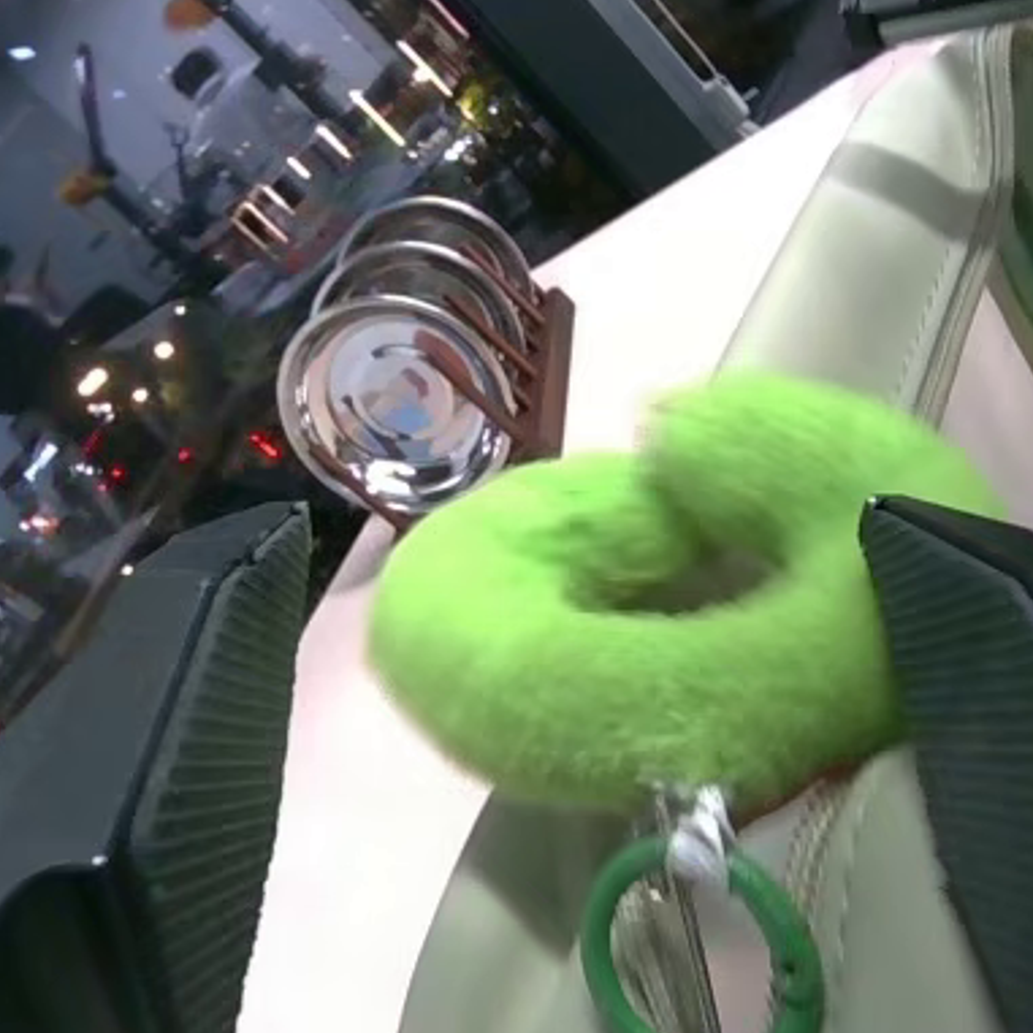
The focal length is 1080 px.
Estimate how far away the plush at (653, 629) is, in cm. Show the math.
True size ≈ 6.2 cm
Opposite edges: (429, 732), (979, 480)
Apparent size = √((979 − 429)² + (732 − 480)²) = 605 px
Distance from the camera = focal length × true size / apparent size = 1080 × 6.2 / 605 = 11.1 cm
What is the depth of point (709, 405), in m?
0.11
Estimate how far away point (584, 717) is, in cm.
9.7
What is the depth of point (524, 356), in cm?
65.7
